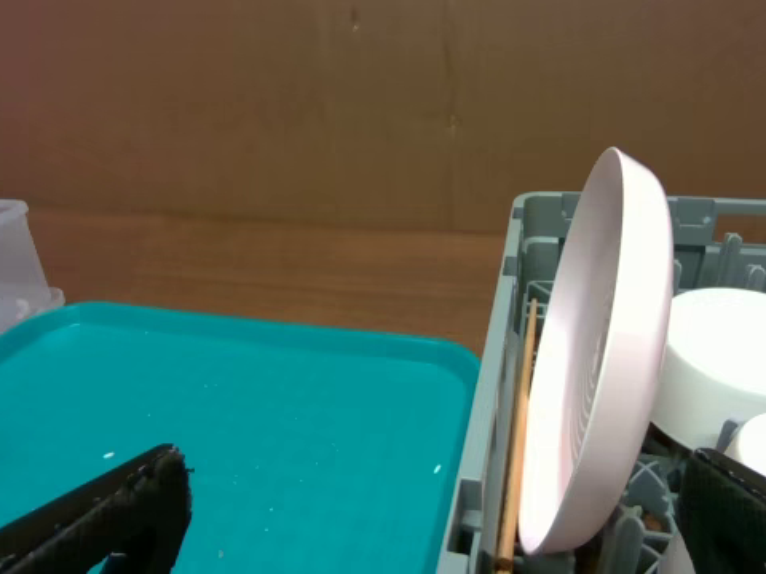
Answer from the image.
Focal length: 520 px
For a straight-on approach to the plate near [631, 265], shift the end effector 5.5 cm to the right and 1.7 cm up.
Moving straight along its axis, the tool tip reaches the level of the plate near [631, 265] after 6.1 cm.
